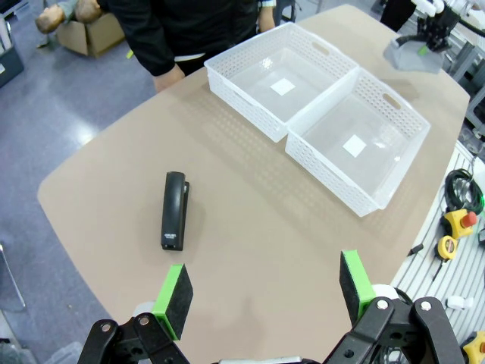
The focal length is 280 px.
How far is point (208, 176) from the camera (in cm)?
48.2
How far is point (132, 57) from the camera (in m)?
1.89
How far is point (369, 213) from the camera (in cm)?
48.3
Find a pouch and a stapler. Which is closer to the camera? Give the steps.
Pouch: at (413, 55), depth ≈ 57.6 cm
Stapler: at (173, 210), depth ≈ 39.8 cm
Compare the depths: 39.8 < 57.6
Closer: stapler
